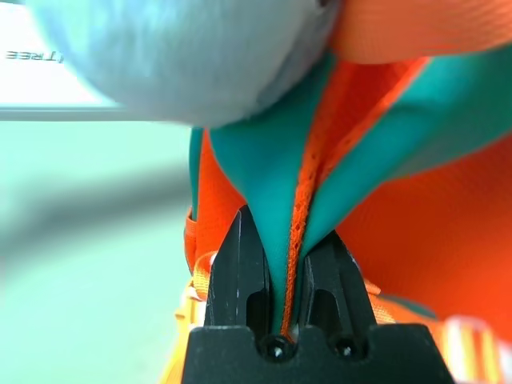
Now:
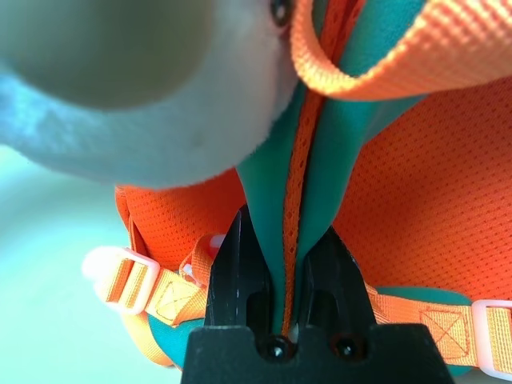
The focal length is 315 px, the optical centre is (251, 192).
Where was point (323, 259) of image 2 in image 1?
on the gripper
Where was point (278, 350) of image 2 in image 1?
on the gripper
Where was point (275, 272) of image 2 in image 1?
moved
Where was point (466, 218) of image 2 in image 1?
out of view
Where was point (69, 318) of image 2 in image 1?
out of view
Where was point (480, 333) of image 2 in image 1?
out of view
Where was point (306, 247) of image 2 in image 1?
on the gripper
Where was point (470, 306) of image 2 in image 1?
out of view
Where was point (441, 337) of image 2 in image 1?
out of view
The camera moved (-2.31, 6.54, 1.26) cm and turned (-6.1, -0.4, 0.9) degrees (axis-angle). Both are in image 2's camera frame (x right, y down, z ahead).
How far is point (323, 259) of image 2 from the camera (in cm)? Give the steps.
Match in image 1: it moves with the camera, so can't triangulate
Estimated depth ≈ 8.6 cm
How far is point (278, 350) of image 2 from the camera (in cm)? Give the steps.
Match in image 1: it moves with the camera, so can't triangulate
Estimated depth ≈ 6.4 cm
